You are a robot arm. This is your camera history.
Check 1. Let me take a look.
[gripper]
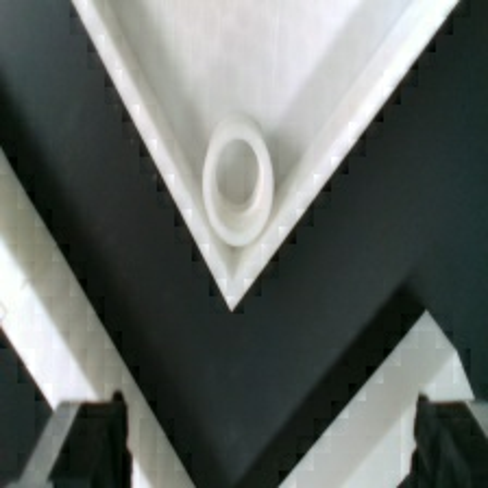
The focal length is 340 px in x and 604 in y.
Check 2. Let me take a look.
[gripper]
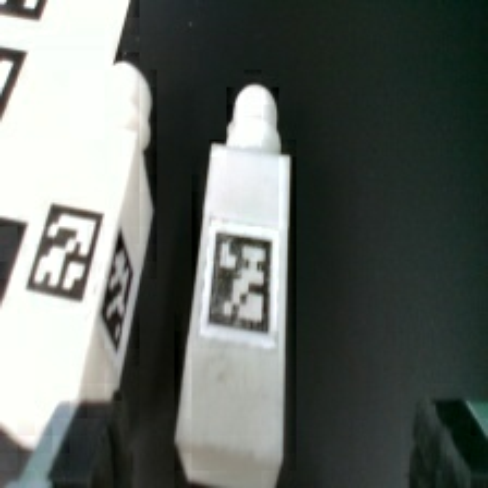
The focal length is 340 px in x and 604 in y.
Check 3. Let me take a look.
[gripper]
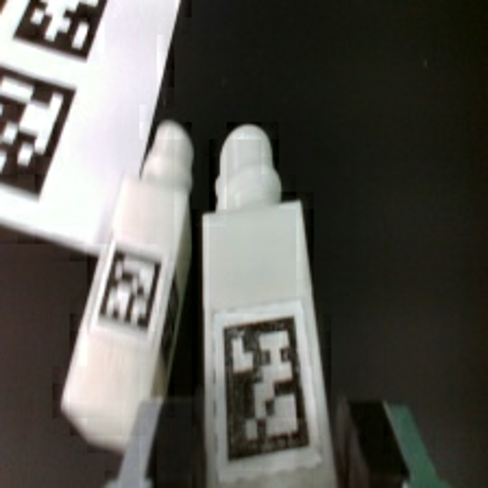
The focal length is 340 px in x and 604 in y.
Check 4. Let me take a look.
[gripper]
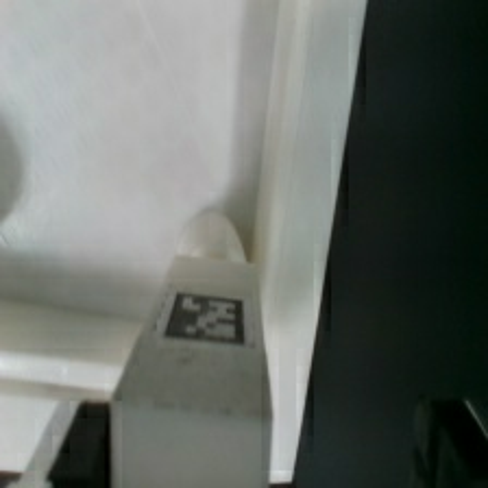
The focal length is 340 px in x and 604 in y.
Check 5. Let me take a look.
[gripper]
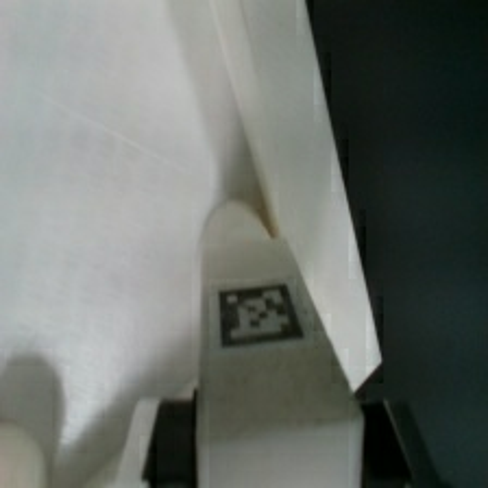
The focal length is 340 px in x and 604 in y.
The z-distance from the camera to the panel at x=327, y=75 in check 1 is 17.5 cm.
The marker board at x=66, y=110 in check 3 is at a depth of 19.2 cm.
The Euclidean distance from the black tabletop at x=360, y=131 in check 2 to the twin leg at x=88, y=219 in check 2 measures 12.6 cm.
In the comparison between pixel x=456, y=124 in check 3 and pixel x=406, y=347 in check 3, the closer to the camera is pixel x=406, y=347 in check 3.
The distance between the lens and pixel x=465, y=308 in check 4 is 20.0 cm.
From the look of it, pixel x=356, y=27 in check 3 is 23.4 cm from the camera.
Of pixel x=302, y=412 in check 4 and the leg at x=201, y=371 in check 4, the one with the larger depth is pixel x=302, y=412 in check 4.
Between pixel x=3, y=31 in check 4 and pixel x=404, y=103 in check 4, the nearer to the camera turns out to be pixel x=3, y=31 in check 4.
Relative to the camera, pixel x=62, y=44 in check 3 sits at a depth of 20.7 cm.
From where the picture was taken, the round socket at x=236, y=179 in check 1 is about 18.3 cm away.
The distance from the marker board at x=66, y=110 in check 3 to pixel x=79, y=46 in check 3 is 2.9 cm.
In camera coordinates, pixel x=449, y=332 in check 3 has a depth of 17.2 cm.
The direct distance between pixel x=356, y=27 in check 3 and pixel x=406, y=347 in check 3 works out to 12.9 cm.
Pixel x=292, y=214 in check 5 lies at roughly 12.8 cm from the camera.
